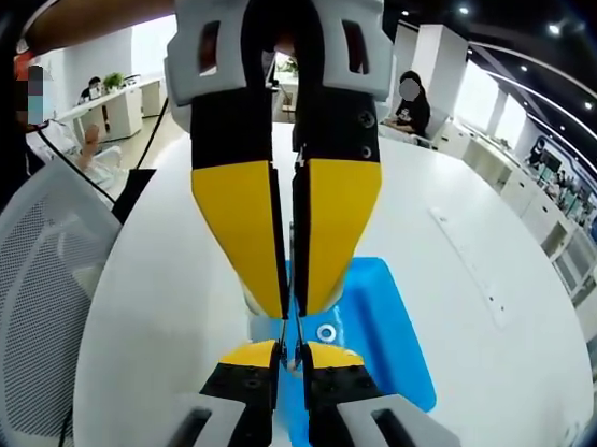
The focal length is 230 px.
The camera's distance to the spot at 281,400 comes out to 155 millimeters.
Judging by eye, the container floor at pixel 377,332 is 211 millimeters from the camera.
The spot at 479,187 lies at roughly 657 millimeters from the camera.
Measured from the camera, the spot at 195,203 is 340 millimeters away.
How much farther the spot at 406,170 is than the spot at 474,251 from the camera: 221 millimeters.
